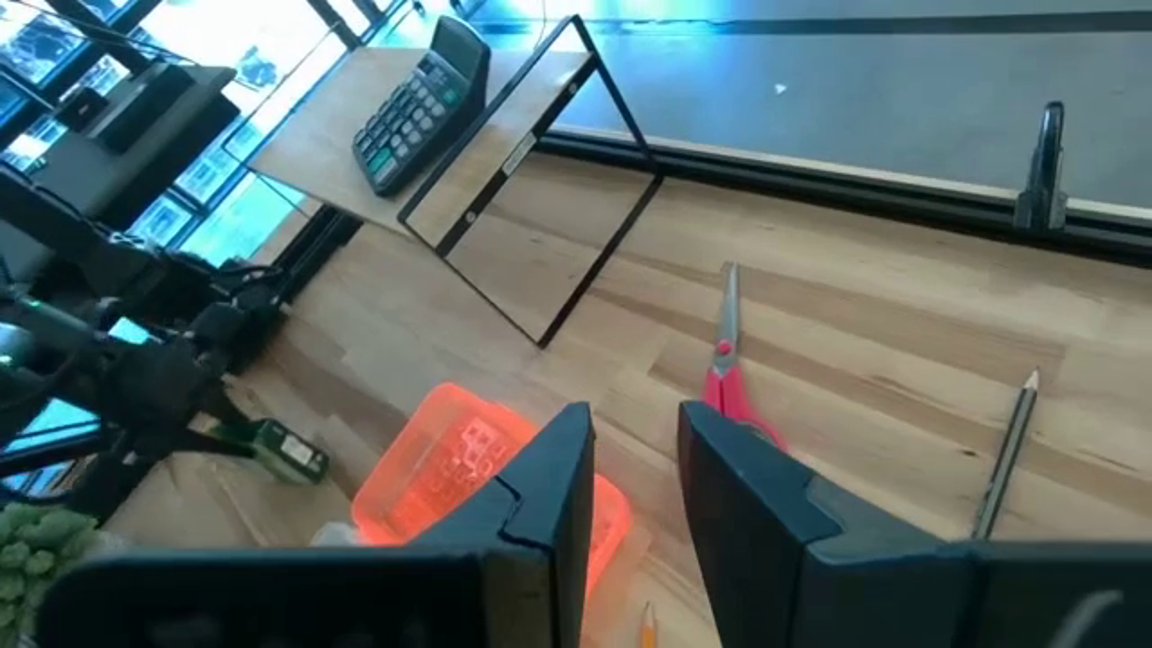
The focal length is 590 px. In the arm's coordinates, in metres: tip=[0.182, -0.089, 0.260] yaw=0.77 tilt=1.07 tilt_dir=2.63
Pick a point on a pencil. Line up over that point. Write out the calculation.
Pencil: at (1026, 402)
Going straight down, the gripper lands at: (845, 638)
Offset right in the picture ~ 0.125 m
Offset up in the picture ~ 0.112 m
Picture right, in the arm's axes = (cos(yaw), sin(yaw)) = (cos(0.77), sin(0.77)) = (0.718, 0.696)
Picture up, in the arm's axes = (-sin(yaw), cos(yaw)) = (-0.696, 0.718)
Move = offset right * picture right + offset up * picture up = 0.125 * (0.718, 0.696) + 0.112 * (-0.696, 0.718) = (0.012, 0.167) m
New position = tip + move = (0.182, -0.089) + (0.012, 0.167) = (0.194, 0.078) m
Length of the move = sqrt(0.012**2 + 0.167**2) = 0.167 m
Lined up before the move (within 0.02 m)? 0.167 >= 0.02, so no
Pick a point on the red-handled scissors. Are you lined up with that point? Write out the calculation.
Red-handled scissors: at (726, 395)
Going straight down, the gripper lands at: (845, 638)
Offset right in the picture ~ -0.041 m
Offset up in the picture ~ 0.152 m
Picture right, in the arm's axes = (cos(yaw), sin(yaw)) = (cos(0.77), sin(0.77)) = (0.718, 0.696)
Picture up, in the arm's axes = (-sin(yaw), cos(yaw)) = (-0.696, 0.718)
Move = offset right * picture right + offset up * picture up = -0.041 * (0.718, 0.696) + 0.152 * (-0.696, 0.718) = (-0.135, 0.081) m
New position = tip + move = (0.182, -0.089) + (-0.135, 0.081) = (0.047, -0.008) m
Length of the move = sqrt((-0.135)**2 + 0.081**2) = 0.157 m
Lined up (within 0.02 m)? 0.157 >= 0.02, so no
